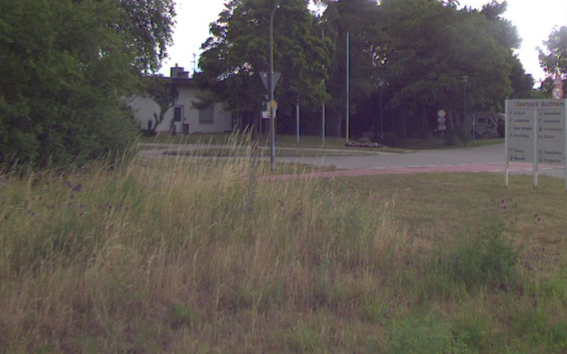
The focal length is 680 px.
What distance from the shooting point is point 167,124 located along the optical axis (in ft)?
180

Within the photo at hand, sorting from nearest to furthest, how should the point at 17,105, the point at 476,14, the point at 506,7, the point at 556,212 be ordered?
the point at 556,212 → the point at 17,105 → the point at 476,14 → the point at 506,7

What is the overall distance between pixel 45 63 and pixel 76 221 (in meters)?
5.21

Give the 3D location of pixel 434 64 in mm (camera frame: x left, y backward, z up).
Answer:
(-11753, -52278, 8430)

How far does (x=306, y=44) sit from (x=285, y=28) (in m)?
1.30

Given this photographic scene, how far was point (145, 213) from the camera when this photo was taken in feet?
26.2

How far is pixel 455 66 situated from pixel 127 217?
48429mm

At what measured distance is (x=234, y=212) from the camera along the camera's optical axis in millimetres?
7677

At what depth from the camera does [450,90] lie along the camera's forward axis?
2168 inches

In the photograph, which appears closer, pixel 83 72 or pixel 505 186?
pixel 83 72

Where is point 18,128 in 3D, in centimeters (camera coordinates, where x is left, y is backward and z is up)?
(435, -1146, 78)

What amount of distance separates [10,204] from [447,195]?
671 centimetres

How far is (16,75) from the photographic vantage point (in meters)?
11.8

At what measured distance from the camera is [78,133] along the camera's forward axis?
1230cm

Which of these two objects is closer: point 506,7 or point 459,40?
point 459,40

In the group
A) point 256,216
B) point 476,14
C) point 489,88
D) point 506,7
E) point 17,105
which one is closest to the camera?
point 256,216

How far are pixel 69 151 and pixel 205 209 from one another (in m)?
5.55

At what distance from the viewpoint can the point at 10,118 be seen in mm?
12199

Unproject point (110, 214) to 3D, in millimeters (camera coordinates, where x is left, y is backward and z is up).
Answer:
(1680, -6839, -344)

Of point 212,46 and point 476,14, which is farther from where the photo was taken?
point 476,14

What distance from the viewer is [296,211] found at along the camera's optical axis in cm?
834

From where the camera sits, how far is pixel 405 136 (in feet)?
225

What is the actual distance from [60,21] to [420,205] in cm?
705
